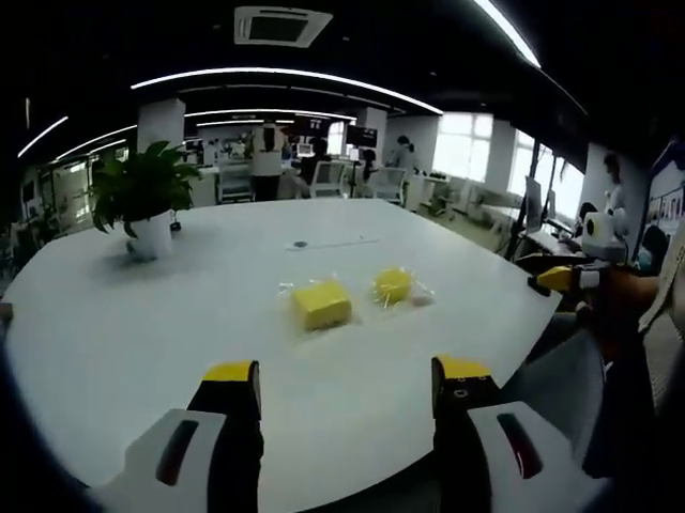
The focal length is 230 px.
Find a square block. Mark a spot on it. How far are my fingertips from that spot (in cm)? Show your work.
Where the fingertips would meet: pixel (342, 344), depth ≈ 12.4 cm
Square block: pixel (320, 304), depth ≈ 36.9 cm
Ahead = object depth − fingertip depth = 36.9 − 12.4 = 24.5 cm
Right of the fingertips ≈ -4.0 cm
Down from the fingertips ≈ 2.8 cm
Distance = √(ahead² + right² + down²) = √(24.5² + (-4.0)² + 2.8²) = 25.0 cm
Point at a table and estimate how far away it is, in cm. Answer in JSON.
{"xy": [161, 310], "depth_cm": 33.0}
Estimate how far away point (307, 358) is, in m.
0.310
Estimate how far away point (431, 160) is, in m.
5.432
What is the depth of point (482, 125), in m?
3.960
